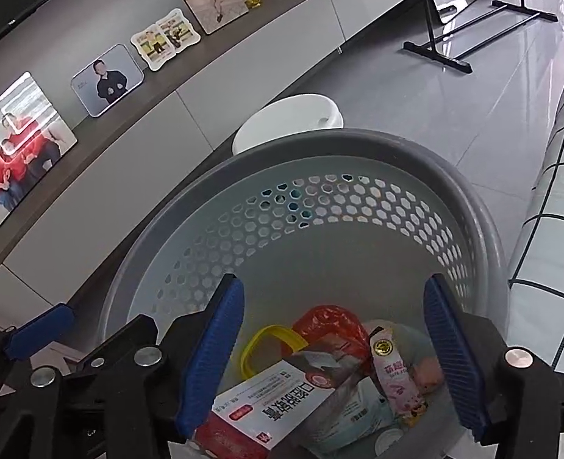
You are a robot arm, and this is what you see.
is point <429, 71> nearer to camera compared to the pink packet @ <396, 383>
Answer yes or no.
no
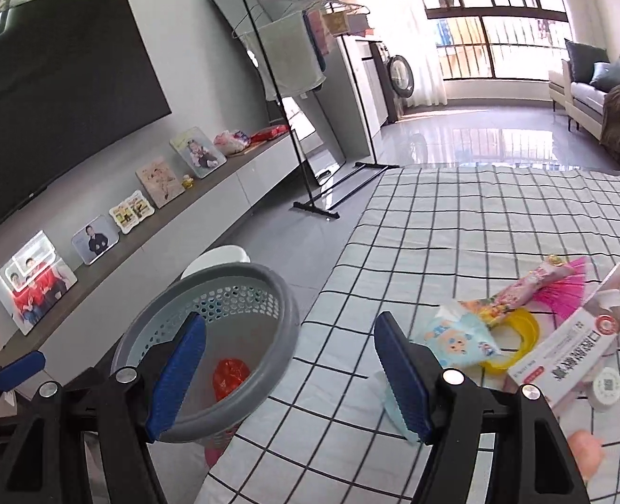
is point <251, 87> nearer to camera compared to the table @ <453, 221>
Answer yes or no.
no
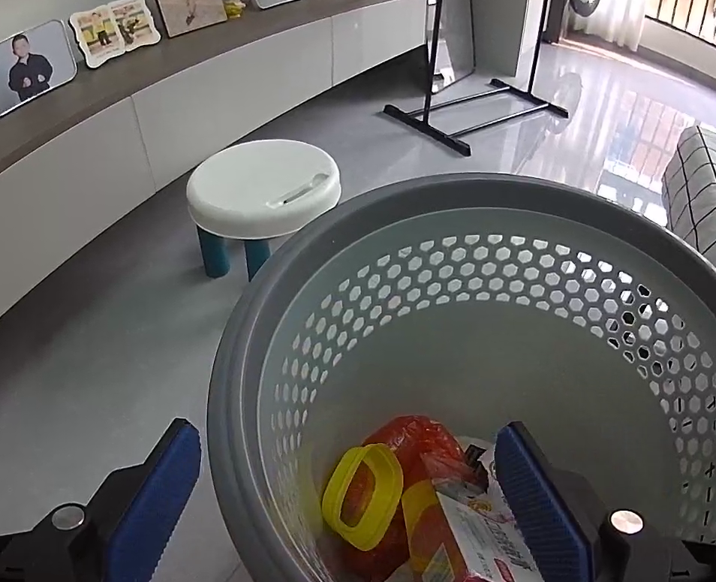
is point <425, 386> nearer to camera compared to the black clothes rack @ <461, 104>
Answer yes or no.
yes
